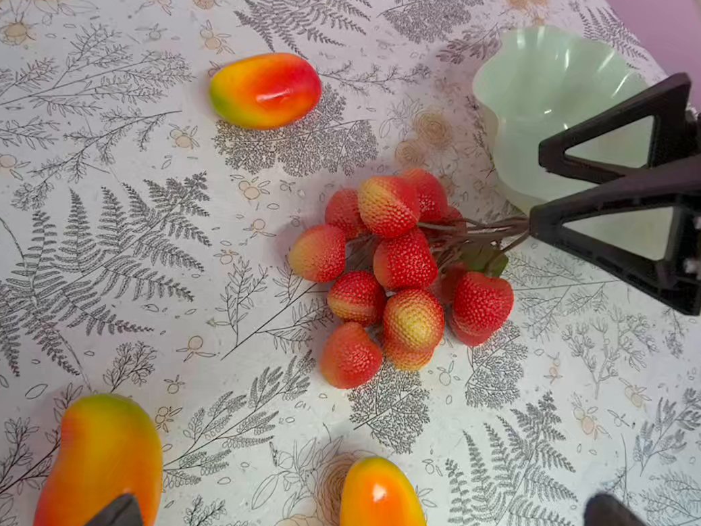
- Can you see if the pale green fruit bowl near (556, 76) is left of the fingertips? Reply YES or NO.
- NO.
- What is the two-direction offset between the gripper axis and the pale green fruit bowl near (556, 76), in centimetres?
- Right: 17.7 cm / up: 3.8 cm.
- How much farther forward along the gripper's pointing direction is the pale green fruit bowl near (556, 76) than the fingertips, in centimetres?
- 37.7 cm.
